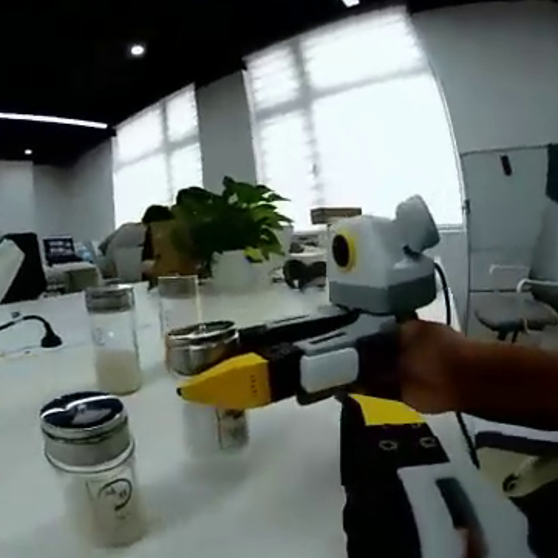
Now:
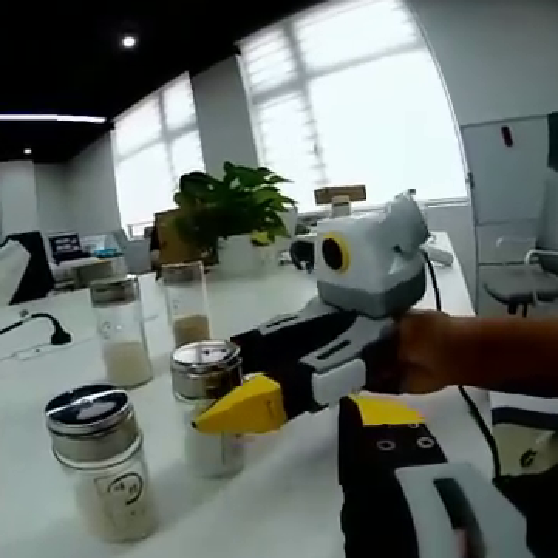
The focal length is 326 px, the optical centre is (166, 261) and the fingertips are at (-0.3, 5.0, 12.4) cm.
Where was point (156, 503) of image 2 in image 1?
[146, 510]
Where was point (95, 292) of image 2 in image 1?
[90, 299]
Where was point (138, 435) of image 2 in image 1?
[130, 442]
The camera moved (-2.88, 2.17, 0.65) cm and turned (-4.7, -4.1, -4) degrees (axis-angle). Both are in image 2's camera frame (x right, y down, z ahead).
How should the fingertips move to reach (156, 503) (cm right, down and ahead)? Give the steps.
Same point in image 1: (146, 510)
Lens distortion: too large to triangulate
Depth ~ 16.5 cm
Right of the camera ~ -0.6 cm
Down from the camera ~ 15.3 cm
Offset = (right, down, depth) - fingertips = (-0.6, 15.3, 16.5) - (-0.3, 5.0, 12.4) = (-0.3, 10.3, 4.1) cm
Would the fingertips close on that exact spot? no
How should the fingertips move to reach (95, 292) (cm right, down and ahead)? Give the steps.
Same point in image 1: (90, 299)
Lens distortion: too large to triangulate
Depth ~ 34.4 cm
Right of the camera ~ -7.7 cm
Down from the camera ~ 3.4 cm
Offset = (right, down, depth) - fingertips = (-7.7, 3.4, 34.4) - (-0.3, 5.0, 12.4) = (-7.4, -1.6, 22.0) cm
Would the fingertips close on that exact spot? no
